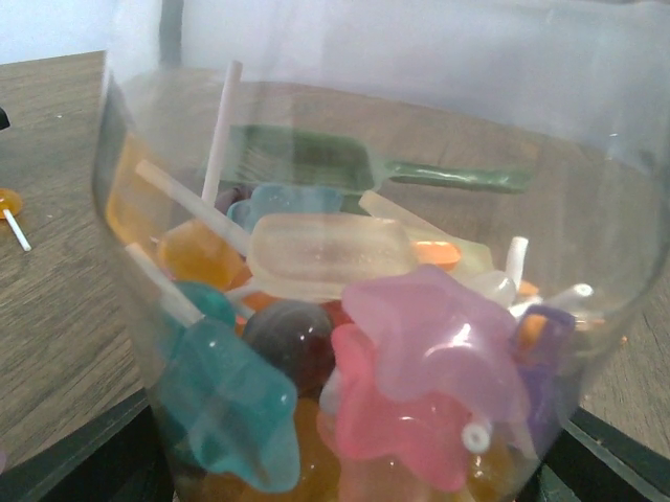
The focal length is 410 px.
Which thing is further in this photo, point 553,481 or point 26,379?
point 26,379

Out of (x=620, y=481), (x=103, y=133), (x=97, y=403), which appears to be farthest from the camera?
(x=103, y=133)

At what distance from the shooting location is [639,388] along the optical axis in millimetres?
151

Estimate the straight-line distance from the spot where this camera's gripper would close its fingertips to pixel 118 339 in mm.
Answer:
91

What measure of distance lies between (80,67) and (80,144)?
23.7 cm

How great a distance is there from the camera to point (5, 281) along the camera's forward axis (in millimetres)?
159

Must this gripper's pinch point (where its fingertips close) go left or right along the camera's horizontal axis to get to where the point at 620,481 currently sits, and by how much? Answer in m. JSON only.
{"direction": "right", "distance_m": 0.036}

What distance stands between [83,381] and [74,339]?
2.0 centimetres

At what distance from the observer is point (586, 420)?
0.225ft

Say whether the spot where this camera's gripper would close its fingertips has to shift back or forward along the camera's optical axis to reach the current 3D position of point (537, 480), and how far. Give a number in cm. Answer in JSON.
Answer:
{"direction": "back", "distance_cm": 1.8}

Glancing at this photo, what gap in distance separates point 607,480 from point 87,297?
169mm

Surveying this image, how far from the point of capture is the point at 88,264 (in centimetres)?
17.4

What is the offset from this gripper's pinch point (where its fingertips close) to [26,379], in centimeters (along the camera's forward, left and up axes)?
(3.0, 9.7, -0.4)

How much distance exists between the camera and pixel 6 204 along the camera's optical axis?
19.0 centimetres

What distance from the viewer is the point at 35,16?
0.471 m

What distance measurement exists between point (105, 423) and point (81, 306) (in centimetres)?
10.1

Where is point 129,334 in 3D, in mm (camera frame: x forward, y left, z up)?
(141, 73, -28)

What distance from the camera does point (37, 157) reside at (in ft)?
0.824

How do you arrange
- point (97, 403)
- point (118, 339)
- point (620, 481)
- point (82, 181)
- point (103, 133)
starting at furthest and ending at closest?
1. point (103, 133)
2. point (82, 181)
3. point (118, 339)
4. point (97, 403)
5. point (620, 481)

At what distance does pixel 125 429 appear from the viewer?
0.068 metres

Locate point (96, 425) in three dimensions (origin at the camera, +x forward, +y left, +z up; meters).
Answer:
(0.069, 0.041, -0.029)

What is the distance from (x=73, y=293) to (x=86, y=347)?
3.2 centimetres

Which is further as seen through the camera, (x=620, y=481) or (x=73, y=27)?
(x=73, y=27)

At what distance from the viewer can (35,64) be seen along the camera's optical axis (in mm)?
433

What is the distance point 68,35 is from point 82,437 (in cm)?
62.3

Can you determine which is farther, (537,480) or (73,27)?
(73,27)

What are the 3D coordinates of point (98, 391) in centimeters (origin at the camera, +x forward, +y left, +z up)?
(12.5, 7.4, -4.2)
